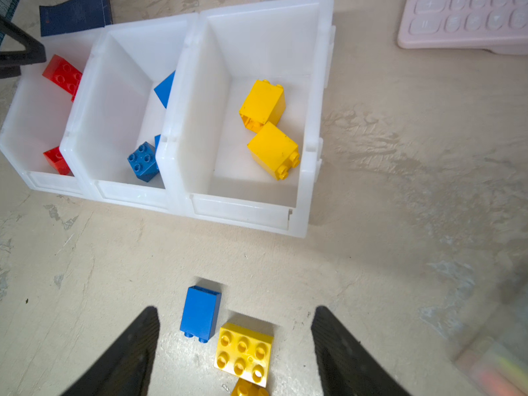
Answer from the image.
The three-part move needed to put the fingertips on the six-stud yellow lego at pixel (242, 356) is 8 mm to the right, 119 mm down and 53 mm forward.
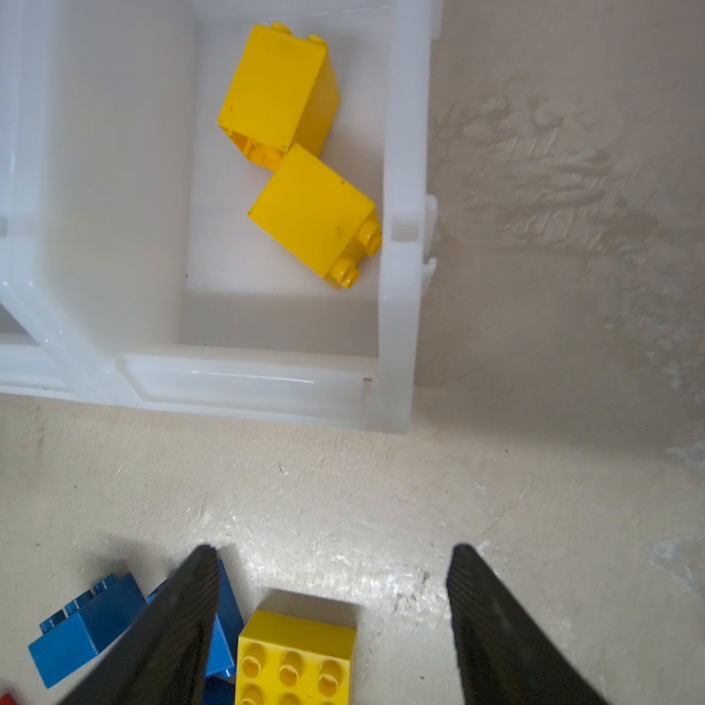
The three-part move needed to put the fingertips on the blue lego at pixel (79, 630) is 108 mm to the left, 91 mm down and 41 mm forward.
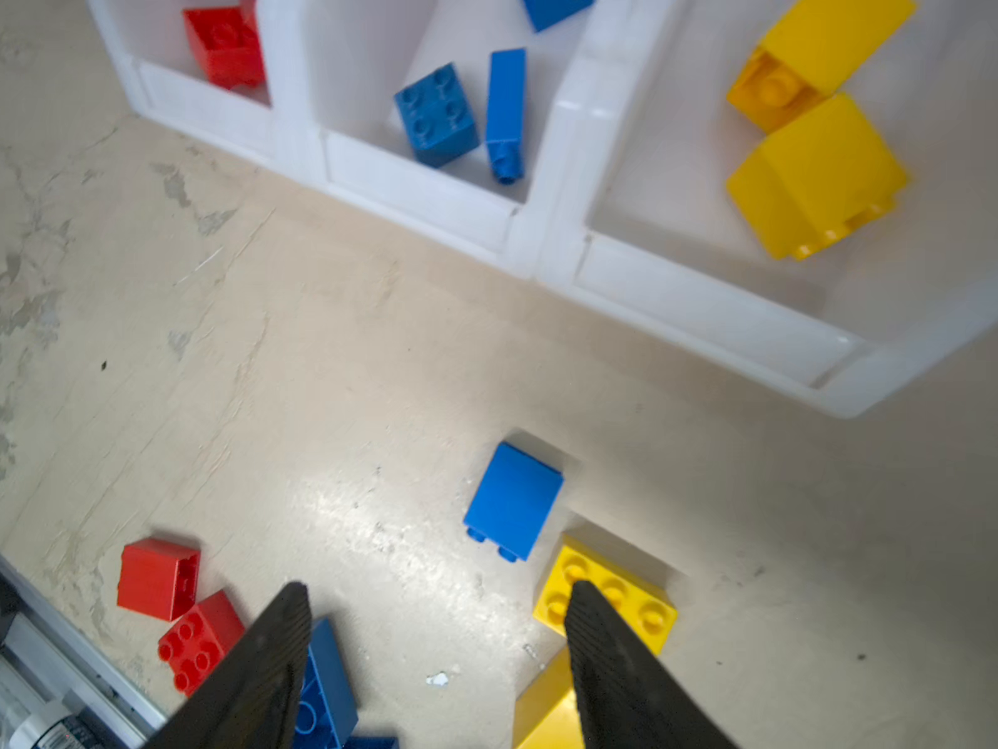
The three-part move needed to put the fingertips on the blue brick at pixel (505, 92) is 32 mm to the right, 105 mm up and 152 mm forward.
